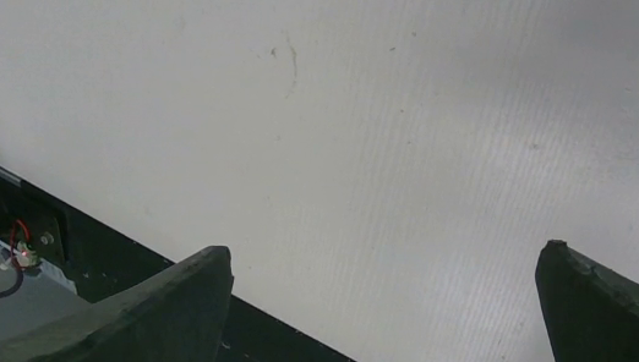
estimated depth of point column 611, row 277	0.104 meters
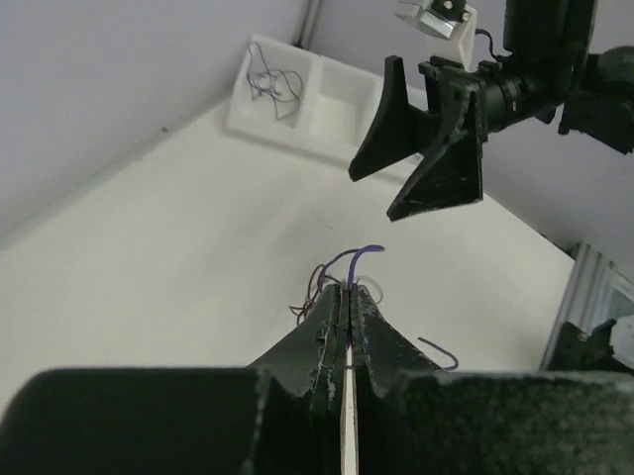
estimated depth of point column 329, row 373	0.074 meters
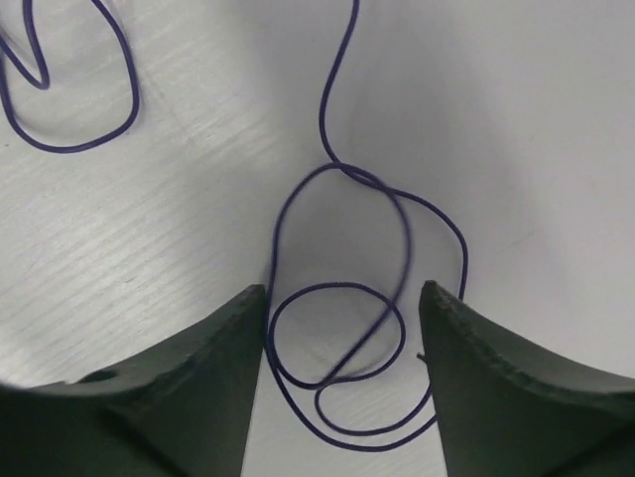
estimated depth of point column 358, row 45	0.140 meters
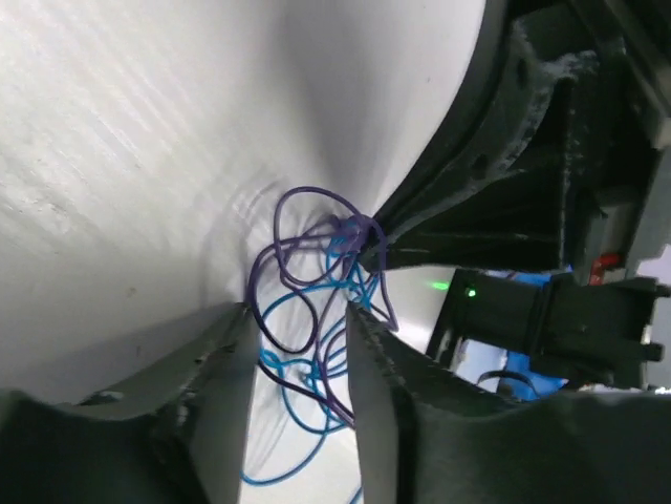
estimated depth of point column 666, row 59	0.112 meters
